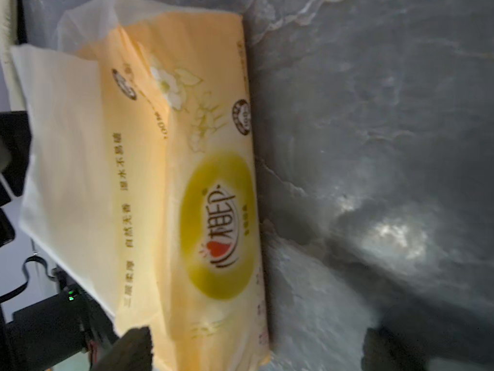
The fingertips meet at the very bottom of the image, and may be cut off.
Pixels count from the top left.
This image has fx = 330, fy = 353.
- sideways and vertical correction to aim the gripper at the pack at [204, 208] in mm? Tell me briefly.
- That's 17mm to the left and 30mm up.
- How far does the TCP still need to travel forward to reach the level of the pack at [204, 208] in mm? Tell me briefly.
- 24mm along the approach axis.
